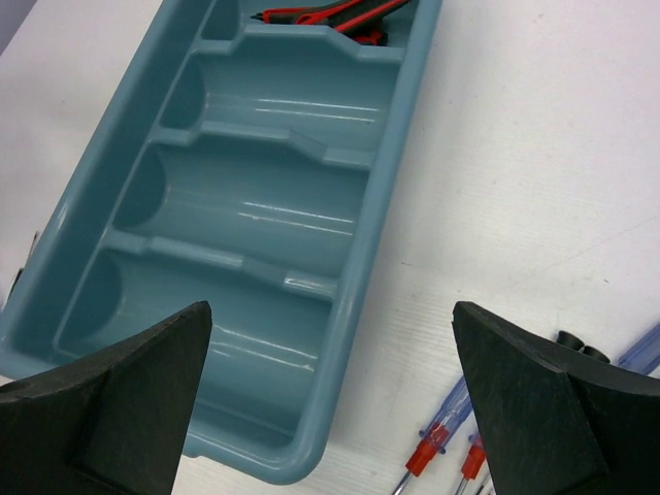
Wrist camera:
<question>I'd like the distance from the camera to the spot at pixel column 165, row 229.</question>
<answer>About 43.1 centimeters from the camera.</answer>
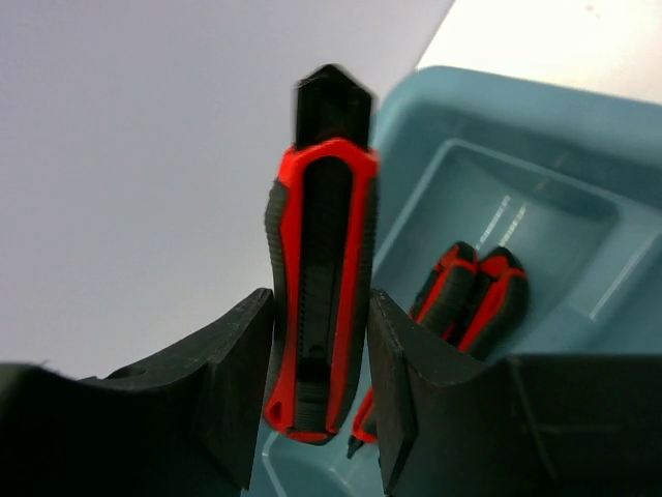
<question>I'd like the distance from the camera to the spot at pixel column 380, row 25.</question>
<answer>About 31.7 centimeters from the camera.</answer>
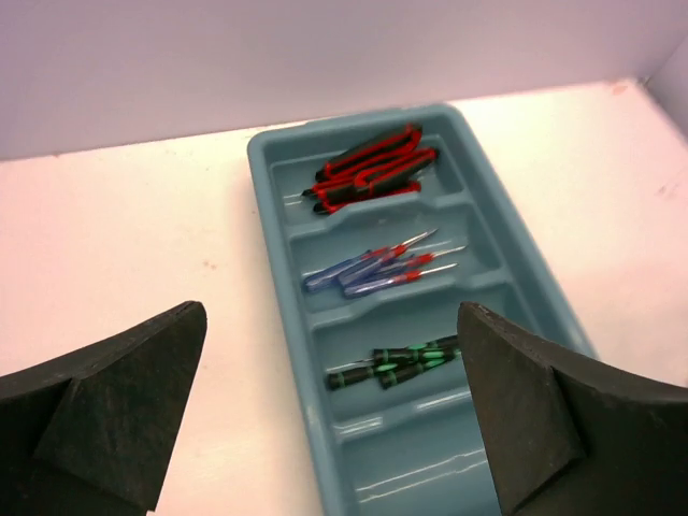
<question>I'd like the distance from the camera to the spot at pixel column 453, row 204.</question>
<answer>About 54.4 centimeters from the camera.</answer>
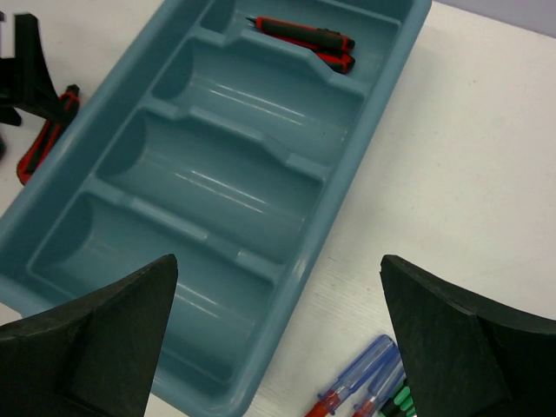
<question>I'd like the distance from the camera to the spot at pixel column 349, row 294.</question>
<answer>About 37.5 centimeters from the camera.</answer>
